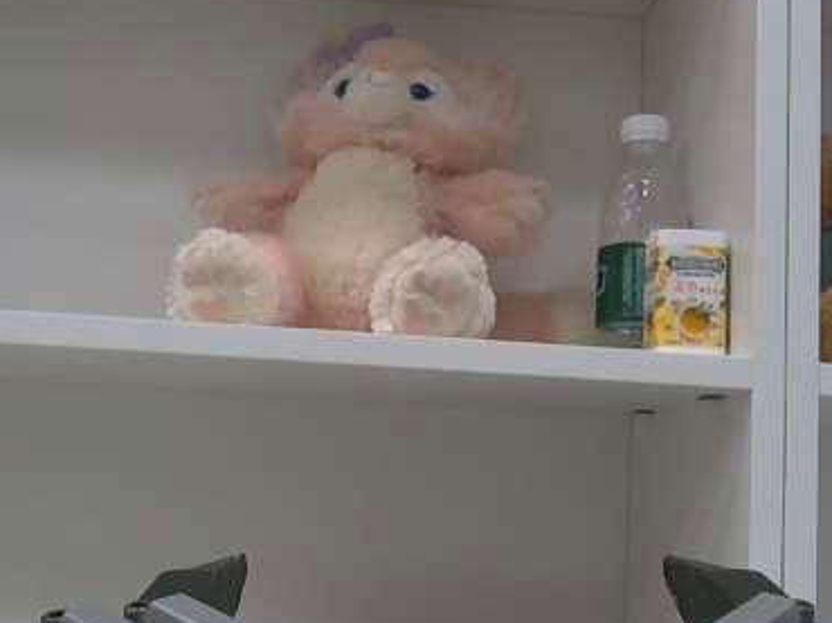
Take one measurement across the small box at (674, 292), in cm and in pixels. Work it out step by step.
Real size ≈ 4.7 cm
Edges: (646, 292), (727, 292)
Apparent size = 727 - 646 = 81 px
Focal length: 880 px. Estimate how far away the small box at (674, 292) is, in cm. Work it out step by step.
Distance from the camera = focal length × real size / apparent size = 880 × 4.7 / 81 = 51.1 cm
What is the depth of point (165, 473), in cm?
70.1
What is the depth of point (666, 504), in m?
0.62
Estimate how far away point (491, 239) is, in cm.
59.8
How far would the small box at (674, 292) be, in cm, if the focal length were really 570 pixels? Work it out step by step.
Distance from the camera = focal length × real size / apparent size = 570 × 4.7 / 81 = 33.1 cm
